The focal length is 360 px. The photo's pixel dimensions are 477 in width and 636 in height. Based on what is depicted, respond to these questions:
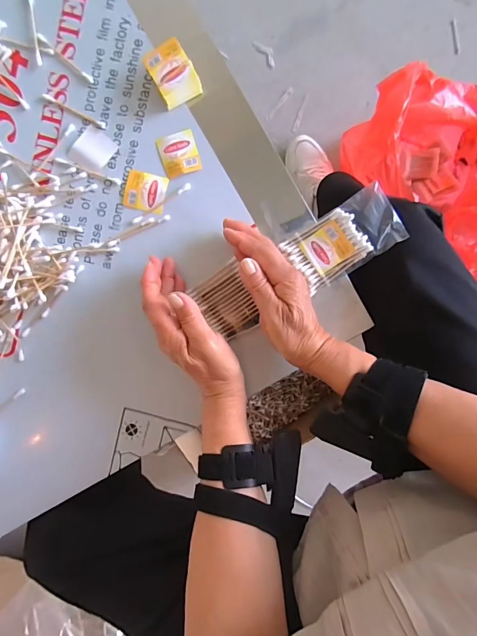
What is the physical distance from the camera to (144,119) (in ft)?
1.244

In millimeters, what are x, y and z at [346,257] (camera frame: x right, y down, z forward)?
(111, -63, 366)

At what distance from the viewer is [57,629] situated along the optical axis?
81.7 cm

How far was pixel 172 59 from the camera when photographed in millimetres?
351

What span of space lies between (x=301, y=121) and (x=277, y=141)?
0.231 ft

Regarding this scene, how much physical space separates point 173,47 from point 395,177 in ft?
1.265

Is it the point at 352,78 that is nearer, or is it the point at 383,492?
the point at 383,492

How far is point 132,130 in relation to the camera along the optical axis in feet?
1.247

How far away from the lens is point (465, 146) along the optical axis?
716mm

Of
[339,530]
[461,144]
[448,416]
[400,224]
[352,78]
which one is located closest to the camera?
[448,416]

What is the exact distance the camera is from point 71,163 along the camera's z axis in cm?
38.5

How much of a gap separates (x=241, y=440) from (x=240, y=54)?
850 mm

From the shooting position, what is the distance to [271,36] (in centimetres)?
79.6

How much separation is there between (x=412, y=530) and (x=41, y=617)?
935mm

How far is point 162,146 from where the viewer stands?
0.379m

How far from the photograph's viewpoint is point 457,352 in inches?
13.27

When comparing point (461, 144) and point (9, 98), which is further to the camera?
point (461, 144)

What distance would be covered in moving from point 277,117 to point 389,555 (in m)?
0.835

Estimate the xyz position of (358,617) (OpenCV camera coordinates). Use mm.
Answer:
(68, 170, 202)

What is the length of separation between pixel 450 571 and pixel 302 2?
3.357ft

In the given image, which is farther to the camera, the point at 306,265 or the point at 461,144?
the point at 461,144

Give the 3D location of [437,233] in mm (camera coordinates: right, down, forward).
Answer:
(207, -88, 370)

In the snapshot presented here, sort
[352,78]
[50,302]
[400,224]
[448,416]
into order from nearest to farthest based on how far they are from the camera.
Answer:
1. [448,416]
2. [400,224]
3. [50,302]
4. [352,78]
